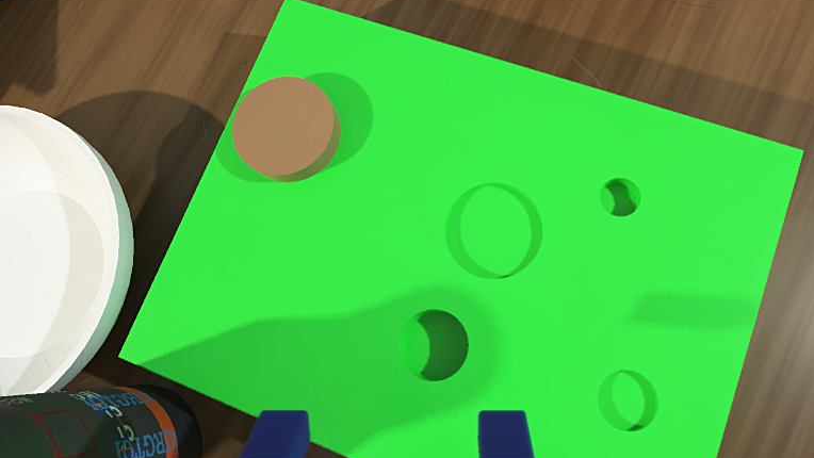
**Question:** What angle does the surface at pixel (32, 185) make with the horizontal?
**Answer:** 27 deg

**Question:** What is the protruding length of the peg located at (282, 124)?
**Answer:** 0.008 meters

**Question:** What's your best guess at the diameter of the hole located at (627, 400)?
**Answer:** 0.016 meters

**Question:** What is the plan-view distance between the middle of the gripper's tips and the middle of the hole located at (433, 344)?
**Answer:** 0.015 meters

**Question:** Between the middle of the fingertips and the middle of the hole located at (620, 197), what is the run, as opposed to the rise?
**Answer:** 0.077 meters

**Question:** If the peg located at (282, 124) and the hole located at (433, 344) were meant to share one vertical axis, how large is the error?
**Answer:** 0.077 meters

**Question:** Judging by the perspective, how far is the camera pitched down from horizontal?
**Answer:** 75 deg

